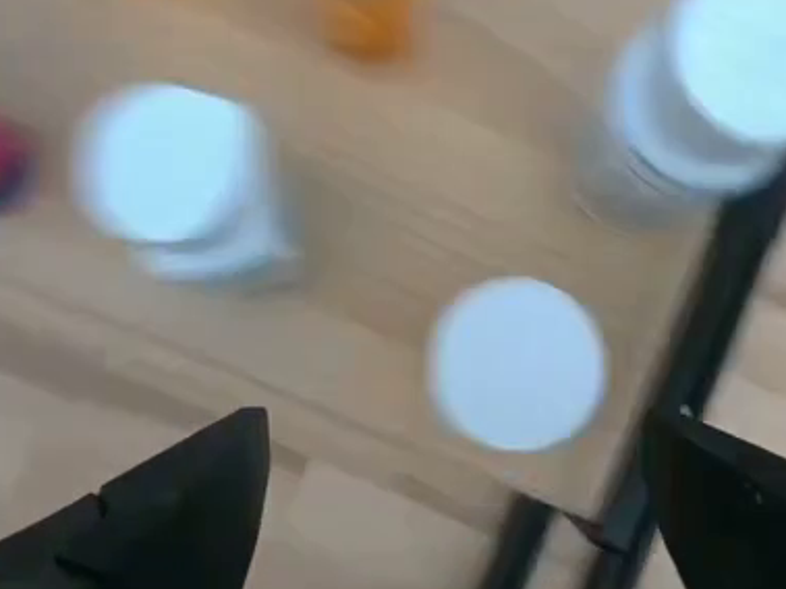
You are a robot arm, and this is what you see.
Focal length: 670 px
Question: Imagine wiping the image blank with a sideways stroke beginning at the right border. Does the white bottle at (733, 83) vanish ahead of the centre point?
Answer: yes

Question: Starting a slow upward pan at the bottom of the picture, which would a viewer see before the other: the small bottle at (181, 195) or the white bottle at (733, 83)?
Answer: the small bottle

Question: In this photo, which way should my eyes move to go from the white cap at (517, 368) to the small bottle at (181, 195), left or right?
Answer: left

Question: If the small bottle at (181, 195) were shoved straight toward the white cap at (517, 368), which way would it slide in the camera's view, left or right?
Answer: right

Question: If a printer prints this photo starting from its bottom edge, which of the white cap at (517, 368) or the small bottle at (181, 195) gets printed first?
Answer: the white cap

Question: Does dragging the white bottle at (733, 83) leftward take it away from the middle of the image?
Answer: no

